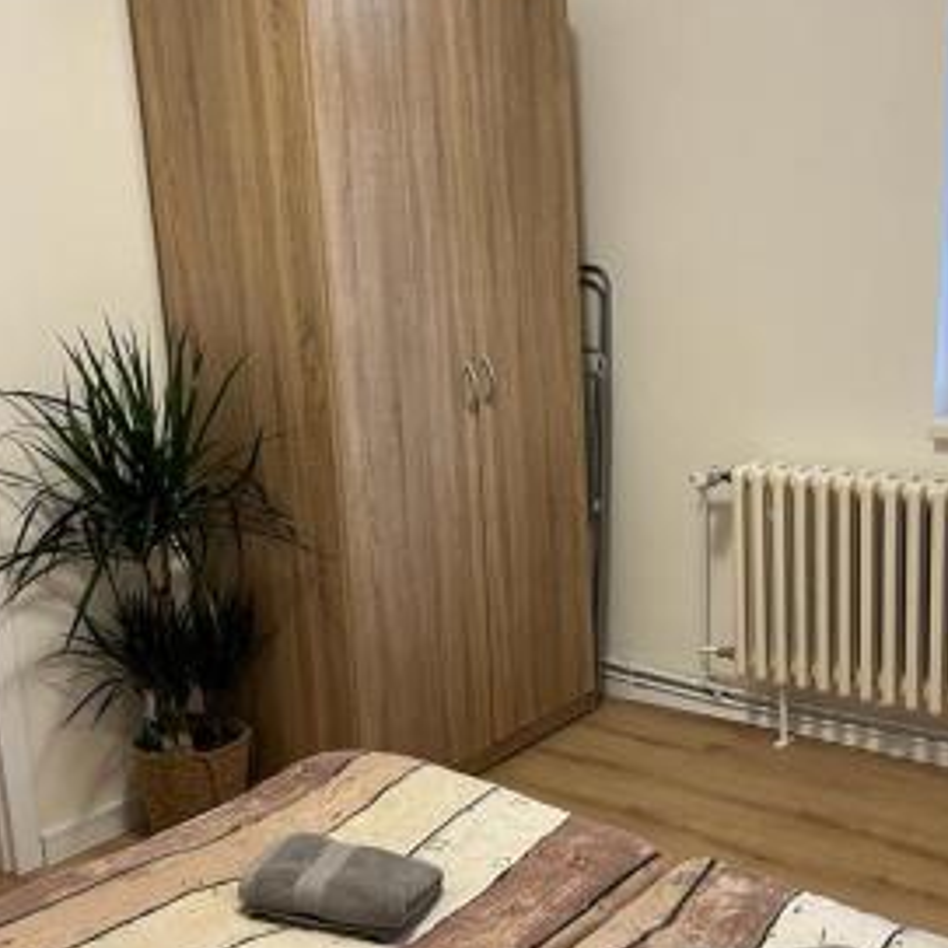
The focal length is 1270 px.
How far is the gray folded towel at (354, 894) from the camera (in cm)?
156.3
